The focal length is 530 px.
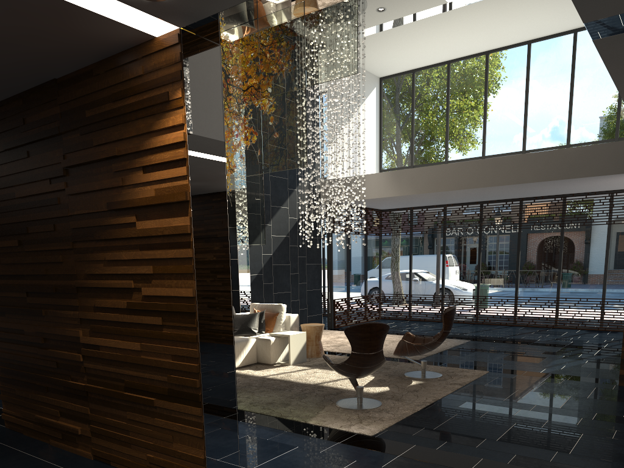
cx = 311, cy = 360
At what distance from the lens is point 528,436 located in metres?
4.53

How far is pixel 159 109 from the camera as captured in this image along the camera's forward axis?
122 inches

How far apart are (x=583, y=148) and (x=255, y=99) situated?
22.1 feet

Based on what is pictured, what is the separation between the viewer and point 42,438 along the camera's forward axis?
461 cm

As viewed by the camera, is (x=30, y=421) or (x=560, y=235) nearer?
(x=30, y=421)

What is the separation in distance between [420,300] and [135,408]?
10.4m

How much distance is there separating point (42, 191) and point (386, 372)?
468cm

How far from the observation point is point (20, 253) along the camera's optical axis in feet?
14.3

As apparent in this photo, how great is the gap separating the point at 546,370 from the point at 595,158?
155 inches

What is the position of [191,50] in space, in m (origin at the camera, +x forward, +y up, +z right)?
(3.00, 1.76, -0.69)

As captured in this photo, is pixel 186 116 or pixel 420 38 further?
pixel 420 38

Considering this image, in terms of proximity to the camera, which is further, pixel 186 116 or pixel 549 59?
pixel 549 59

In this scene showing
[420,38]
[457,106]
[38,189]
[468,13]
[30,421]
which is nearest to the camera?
[38,189]

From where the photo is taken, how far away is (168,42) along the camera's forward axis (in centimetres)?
296

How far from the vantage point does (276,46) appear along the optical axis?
4.02m

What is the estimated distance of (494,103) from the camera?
11463 mm

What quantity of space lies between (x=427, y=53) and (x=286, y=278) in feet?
19.4

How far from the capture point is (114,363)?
380cm

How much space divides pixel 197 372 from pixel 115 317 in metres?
0.87

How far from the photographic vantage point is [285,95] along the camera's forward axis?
13.2 feet

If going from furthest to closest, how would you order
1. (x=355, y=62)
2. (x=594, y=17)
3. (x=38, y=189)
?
(x=38, y=189)
(x=355, y=62)
(x=594, y=17)

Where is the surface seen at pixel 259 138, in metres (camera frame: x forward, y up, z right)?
(4.25, 1.80, -0.43)

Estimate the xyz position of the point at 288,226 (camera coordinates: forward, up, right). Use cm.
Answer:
(1060, 270, -47)
